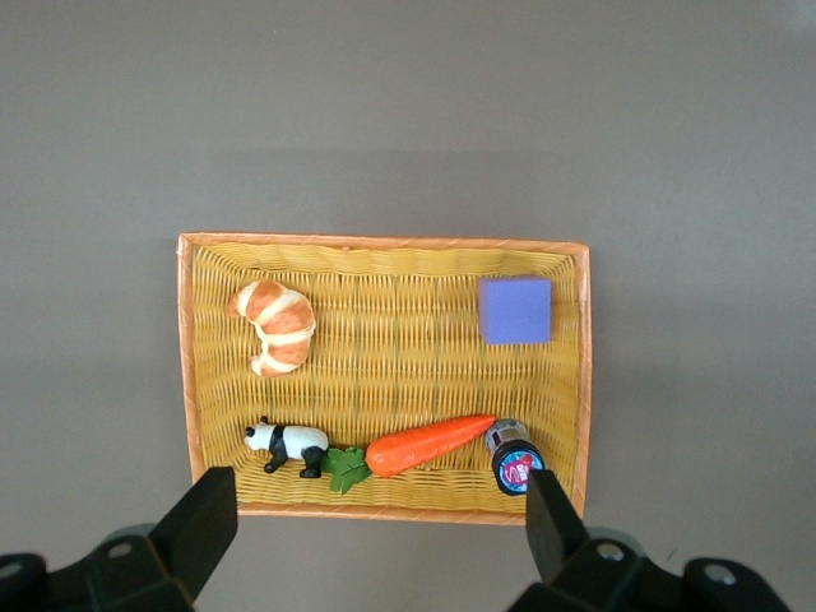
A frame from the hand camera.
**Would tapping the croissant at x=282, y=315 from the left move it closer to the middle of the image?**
yes

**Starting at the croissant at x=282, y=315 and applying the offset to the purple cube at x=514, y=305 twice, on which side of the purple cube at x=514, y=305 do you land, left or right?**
right

